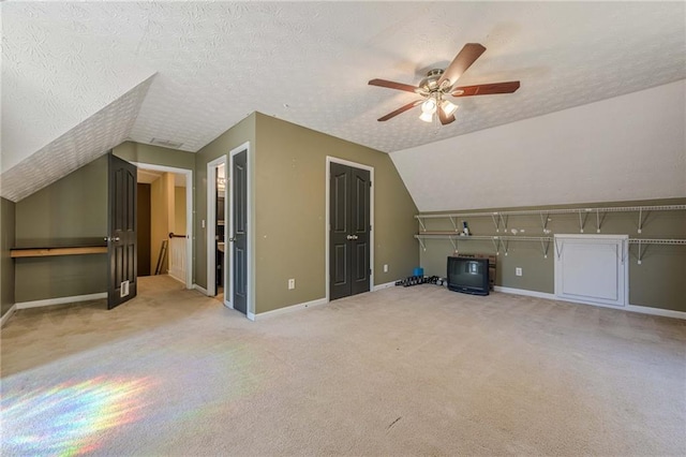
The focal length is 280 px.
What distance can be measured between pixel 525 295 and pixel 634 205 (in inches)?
70.4

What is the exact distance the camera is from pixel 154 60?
215 centimetres

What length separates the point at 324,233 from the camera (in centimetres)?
389

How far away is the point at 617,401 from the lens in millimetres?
1692

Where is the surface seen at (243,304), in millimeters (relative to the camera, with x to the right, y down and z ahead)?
(-1214, 925, 3395)

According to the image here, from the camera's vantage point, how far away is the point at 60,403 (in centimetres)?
167

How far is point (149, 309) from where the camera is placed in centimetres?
356

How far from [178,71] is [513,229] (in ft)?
16.2

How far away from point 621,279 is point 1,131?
6405 millimetres

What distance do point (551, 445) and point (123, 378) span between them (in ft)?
8.64

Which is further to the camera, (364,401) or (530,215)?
(530,215)

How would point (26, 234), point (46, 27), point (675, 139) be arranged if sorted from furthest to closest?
point (26, 234)
point (675, 139)
point (46, 27)

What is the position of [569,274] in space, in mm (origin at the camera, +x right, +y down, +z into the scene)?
(3279, 659, 4012)

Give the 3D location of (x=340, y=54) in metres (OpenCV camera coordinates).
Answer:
(-0.02, -1.32, 2.11)

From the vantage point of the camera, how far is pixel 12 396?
1.73 metres

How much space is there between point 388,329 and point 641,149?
11.6ft

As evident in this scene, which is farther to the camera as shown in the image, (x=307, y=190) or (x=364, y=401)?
(x=307, y=190)

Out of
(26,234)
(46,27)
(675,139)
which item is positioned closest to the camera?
(46,27)

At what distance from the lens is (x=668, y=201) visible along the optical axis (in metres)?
3.40

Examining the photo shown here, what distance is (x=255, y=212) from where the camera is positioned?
3211 millimetres

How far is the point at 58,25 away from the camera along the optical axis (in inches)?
63.7

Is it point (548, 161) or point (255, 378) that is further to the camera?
point (548, 161)

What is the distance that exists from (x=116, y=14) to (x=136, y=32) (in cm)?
17
